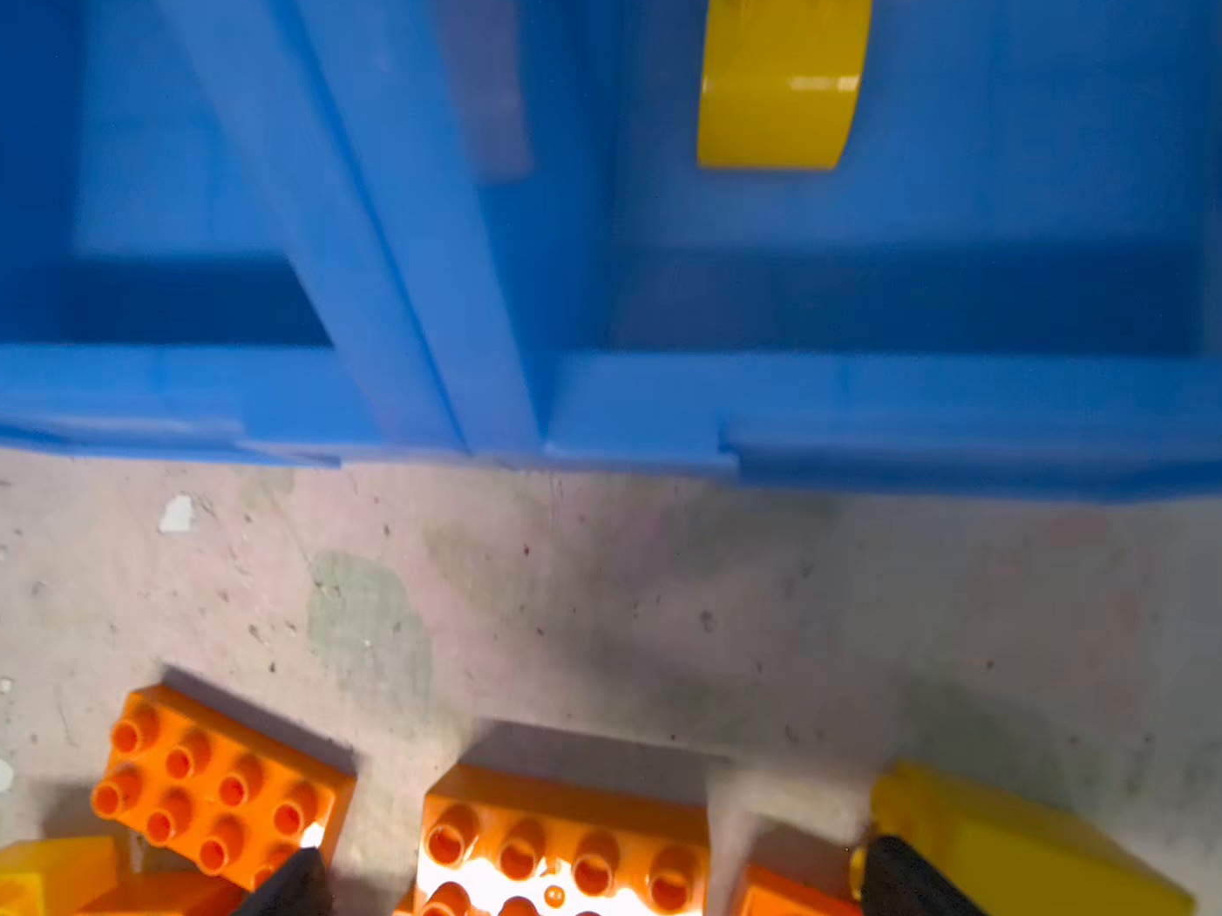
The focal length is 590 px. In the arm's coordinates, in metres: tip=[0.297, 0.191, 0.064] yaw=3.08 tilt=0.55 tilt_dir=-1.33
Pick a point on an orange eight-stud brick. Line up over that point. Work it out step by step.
Orange eight-stud brick: at (560, 858)
Going straight down, the gripper lands at: (622, 760)
Offset right in the picture ≈ -0.012 m
Offset up in the picture ≈ -0.016 m
Picture right, in the arm's axes = (cos(yaw), sin(yaw)) = (cos(3.08), sin(3.08)) = (-0.998, 0.062)
Picture up, in the arm's axes = (-sin(yaw), cos(yaw)) = (-0.062, -0.998)
Move = offset right × picture right + offset up × picture up = -0.012 × (-0.998, 0.062) + (-0.016) × (-0.062, -0.998) = (0.013, 0.015) m
New position = tip + move = (0.297, 0.191) + (0.013, 0.015) = (0.310, 0.206) m
Distance to move = √(0.013² + 0.015²) = 0.01985 m
Already lined up (within 0.02 m)? 0.01985 < 0.02, so yes
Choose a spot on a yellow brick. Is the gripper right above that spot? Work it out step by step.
Yellow brick: at (1035, 885)
Going straight down, the gripper lands at: (622, 760)
Offset right in the picture ≈ 0.077 m
Offset up in the picture ≈ -0.007 m
Picture right, in the arm's axes = (cos(yaw), sin(yaw)) = (cos(3.08), sin(3.08)) = (-0.998, 0.062)
Picture up, in the arm's axes = (-sin(yaw), cos(yaw)) = (-0.062, -0.998)
Move = offset right × picture right + offset up × picture up = 0.077 × (-0.998, 0.062) + (-0.007) × (-0.062, -0.998) = (-0.076, 0.012) m
New position = tip + move = (0.297, 0.191) + (-0.076, 0.012) = (0.221, 0.203) m
Distance to move = √((-0.076)² + 0.012²) = 0.077 m
Lined up (within 0.02 m)? 0.077 ≥ 0.02, so no
